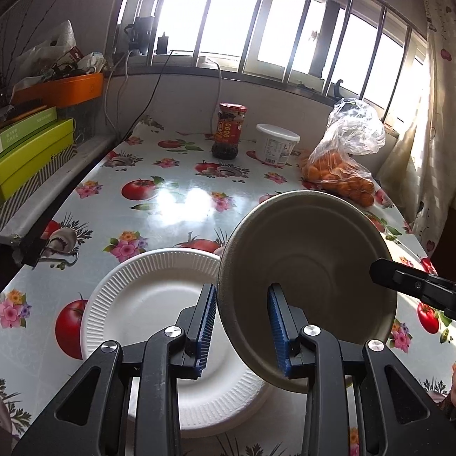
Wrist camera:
> What distance separates the large tan bowl seen at (310, 242) from the red-lidded jar seen at (232, 114)? Tell me briefly.
Approximately 15.7 inches.
> The red-lidded jar and the large tan bowl: which one is nearer to the camera? Answer in a sentence.
It's the large tan bowl.
> Before the grasp: does the red-lidded jar fit within a 4 inches grip aperture?
yes
